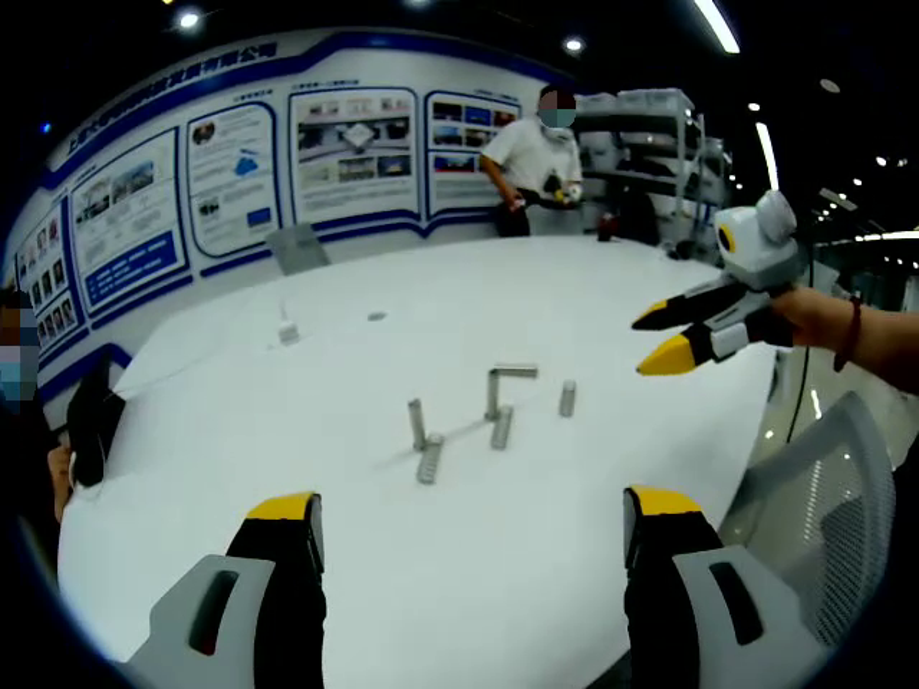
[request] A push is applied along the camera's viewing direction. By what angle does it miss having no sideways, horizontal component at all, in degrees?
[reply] 61 degrees
